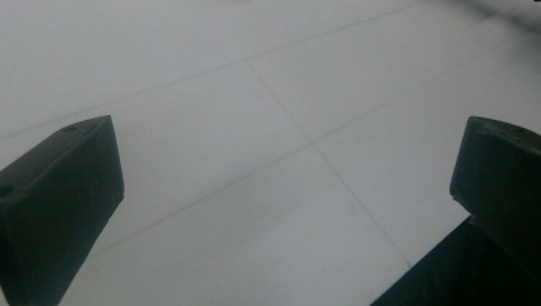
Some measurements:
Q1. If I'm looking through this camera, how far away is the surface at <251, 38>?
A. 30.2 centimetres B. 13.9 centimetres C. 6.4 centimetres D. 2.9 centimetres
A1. A

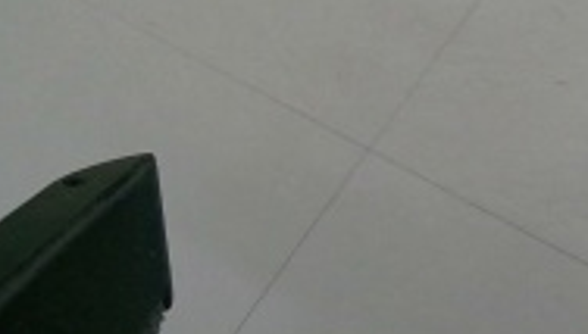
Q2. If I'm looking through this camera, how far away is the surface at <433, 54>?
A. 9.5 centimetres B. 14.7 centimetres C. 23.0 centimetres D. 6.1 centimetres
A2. C

